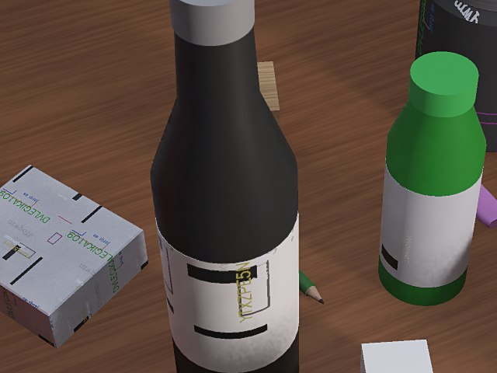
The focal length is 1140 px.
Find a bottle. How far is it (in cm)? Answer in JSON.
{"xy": [226, 202], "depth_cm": 43.8}
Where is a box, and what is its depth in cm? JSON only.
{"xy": [60, 255], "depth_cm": 58.1}
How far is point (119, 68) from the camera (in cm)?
72.8
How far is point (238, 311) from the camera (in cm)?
48.1
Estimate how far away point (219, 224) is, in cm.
44.2
